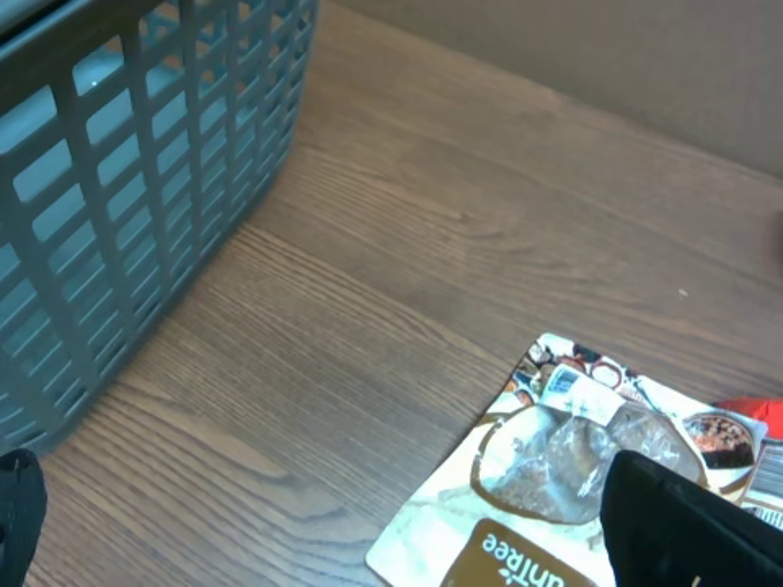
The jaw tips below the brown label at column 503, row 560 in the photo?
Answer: no
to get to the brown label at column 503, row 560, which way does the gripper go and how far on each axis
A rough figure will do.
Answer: 11 centimetres right / 19 centimetres down / 13 centimetres forward
